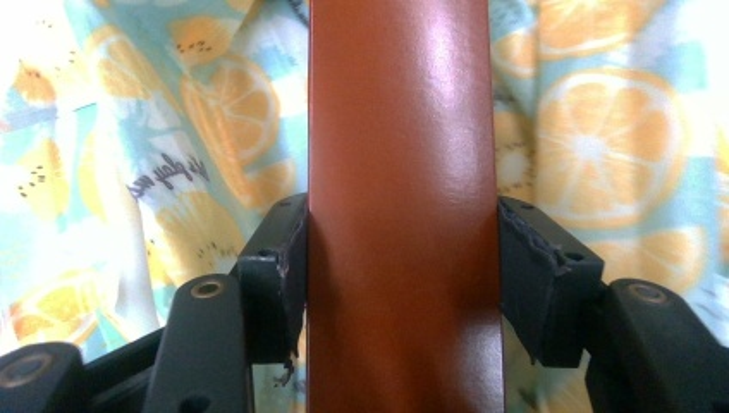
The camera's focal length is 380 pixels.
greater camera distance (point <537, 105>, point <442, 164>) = point <537, 105>
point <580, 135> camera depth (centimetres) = 11.8
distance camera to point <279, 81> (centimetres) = 15.7
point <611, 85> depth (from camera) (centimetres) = 11.4
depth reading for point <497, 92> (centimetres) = 16.1
